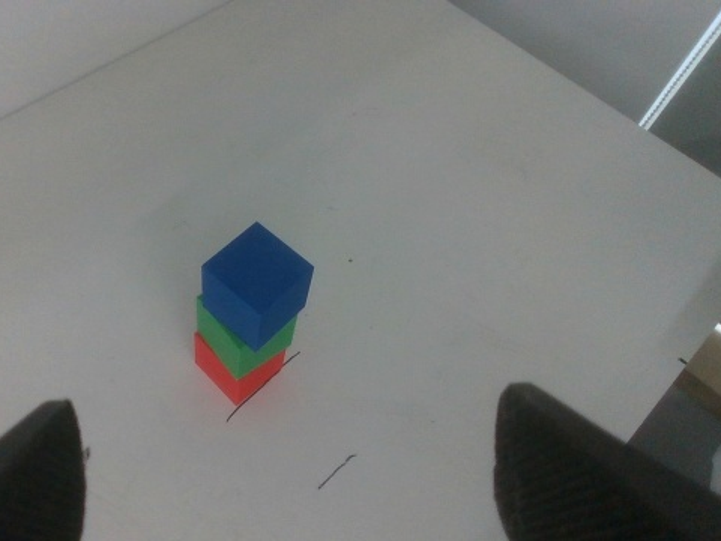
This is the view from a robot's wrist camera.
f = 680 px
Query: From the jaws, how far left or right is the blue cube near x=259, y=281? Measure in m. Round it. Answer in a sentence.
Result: The TCP must translate sideways to align with the blue cube near x=259, y=281, by 0.01 m left.
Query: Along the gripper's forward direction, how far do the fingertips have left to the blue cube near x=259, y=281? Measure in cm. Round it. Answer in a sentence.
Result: The forward offset of the blue cube near x=259, y=281 from the gripper's fingertips along the approach axis is 28 cm.
